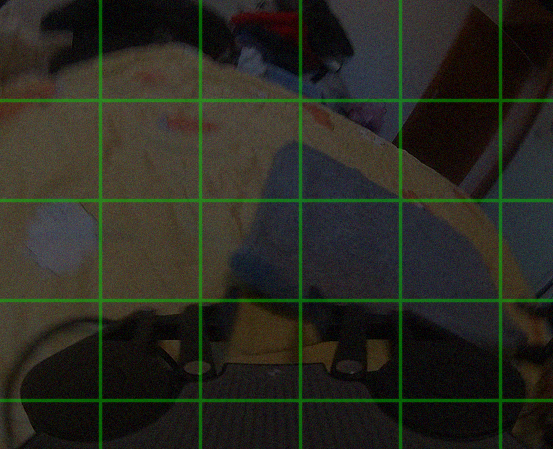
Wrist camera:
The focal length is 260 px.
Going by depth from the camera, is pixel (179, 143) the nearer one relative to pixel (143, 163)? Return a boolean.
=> false
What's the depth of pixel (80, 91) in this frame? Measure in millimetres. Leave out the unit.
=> 278
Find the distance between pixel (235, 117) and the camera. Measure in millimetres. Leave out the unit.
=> 388
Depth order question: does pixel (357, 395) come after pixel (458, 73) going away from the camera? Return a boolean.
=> false
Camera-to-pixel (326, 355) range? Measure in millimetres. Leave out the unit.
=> 166
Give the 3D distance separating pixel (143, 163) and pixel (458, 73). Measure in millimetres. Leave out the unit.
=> 2730
